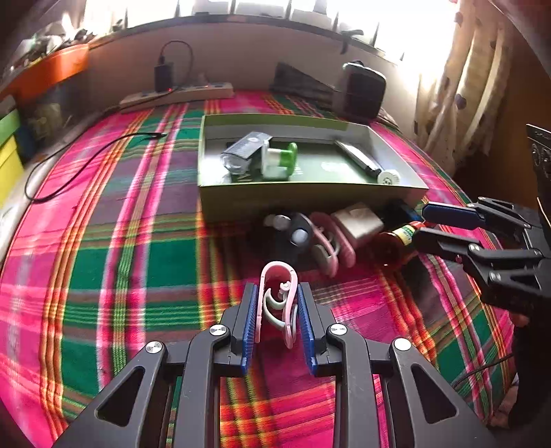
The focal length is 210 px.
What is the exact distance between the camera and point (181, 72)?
37.5 cm

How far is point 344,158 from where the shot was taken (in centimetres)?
25.9

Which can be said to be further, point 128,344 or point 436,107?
point 436,107

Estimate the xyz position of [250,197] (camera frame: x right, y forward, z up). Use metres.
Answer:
(-0.017, 0.148, 0.026)

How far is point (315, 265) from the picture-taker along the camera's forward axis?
0.150m

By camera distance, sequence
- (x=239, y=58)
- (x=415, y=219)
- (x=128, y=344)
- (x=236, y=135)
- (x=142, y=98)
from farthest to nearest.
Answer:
(x=239, y=58), (x=142, y=98), (x=236, y=135), (x=415, y=219), (x=128, y=344)

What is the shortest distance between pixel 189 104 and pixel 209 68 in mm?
162

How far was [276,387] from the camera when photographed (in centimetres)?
9.4

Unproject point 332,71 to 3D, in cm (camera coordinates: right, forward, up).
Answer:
(16.3, 45.5, 46.0)

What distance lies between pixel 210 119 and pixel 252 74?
13.65 inches

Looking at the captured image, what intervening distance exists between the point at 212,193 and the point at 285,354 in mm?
111

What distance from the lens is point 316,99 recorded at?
46.3cm

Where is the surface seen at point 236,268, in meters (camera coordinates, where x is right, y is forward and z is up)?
(-0.026, 0.139, -0.023)

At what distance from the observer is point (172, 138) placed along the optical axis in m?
0.240

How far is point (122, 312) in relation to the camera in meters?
0.104

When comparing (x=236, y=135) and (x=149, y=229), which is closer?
(x=149, y=229)

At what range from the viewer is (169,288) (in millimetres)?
122

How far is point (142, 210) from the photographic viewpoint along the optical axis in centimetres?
15.7

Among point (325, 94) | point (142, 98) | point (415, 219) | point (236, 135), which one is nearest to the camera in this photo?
point (415, 219)

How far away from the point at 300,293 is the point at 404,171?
223mm

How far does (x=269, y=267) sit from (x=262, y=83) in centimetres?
53.9

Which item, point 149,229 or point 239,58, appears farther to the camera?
point 239,58

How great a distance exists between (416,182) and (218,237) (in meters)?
0.229
